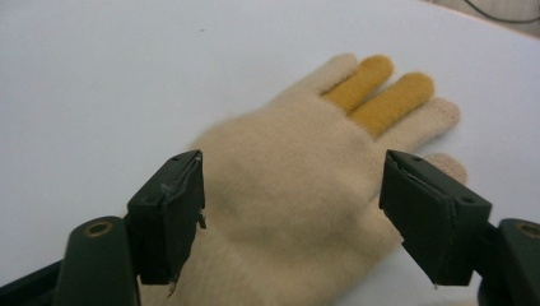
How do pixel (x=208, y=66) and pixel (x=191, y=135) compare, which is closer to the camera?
Pixel (x=191, y=135).

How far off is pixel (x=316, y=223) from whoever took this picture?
9.8 centimetres.

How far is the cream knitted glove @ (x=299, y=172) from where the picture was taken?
11.8 centimetres.

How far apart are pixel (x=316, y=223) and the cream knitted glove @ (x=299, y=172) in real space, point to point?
2.6 centimetres.

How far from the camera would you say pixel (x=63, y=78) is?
17.5 centimetres.

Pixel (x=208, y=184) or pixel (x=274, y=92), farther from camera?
Pixel (x=274, y=92).

